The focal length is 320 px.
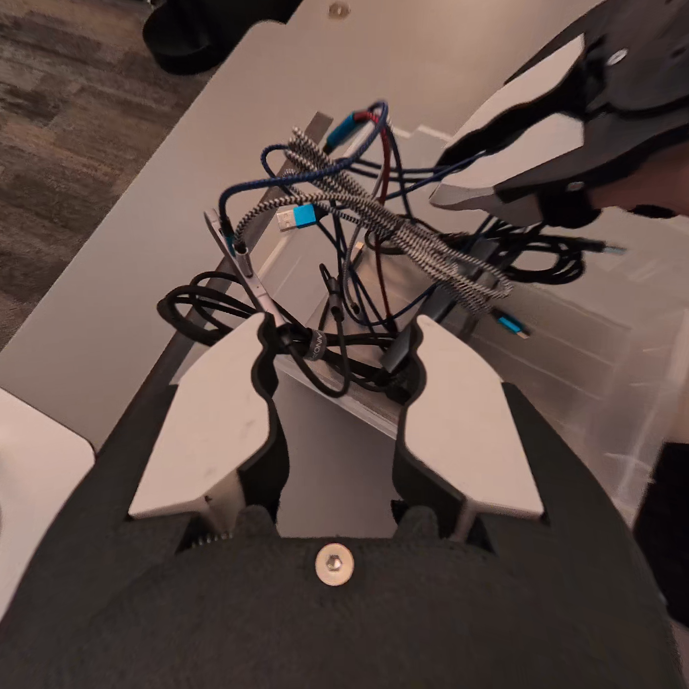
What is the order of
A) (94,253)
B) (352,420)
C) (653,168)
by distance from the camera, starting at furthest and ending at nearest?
(94,253) > (352,420) > (653,168)

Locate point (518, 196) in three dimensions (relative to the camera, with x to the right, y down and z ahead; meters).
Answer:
(0.092, -0.079, 0.170)

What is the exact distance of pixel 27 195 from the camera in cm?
129.6

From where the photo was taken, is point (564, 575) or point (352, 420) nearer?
point (564, 575)

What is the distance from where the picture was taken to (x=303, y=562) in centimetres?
5.1

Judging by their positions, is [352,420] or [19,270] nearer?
[352,420]

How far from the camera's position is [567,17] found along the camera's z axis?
1.422 ft

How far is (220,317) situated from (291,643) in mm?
311

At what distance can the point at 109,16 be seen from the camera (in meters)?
1.54

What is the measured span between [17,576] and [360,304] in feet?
1.20

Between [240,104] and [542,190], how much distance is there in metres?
0.40

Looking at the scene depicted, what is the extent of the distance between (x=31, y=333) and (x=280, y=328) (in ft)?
1.04

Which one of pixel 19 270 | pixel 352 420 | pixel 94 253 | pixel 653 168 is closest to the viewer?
pixel 653 168

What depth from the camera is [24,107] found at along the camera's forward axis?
1.43m

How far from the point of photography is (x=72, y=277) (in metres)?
0.35

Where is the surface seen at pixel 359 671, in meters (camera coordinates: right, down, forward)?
(0.002, 0.040, 0.041)

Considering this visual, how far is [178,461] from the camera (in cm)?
7.0

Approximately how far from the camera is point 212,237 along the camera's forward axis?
351 mm

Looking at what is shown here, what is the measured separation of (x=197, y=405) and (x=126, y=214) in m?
0.39

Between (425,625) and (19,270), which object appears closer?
(425,625)

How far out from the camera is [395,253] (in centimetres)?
32.5

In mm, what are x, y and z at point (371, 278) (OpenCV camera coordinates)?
(27, -67, 325)

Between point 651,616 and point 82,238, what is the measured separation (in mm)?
1632
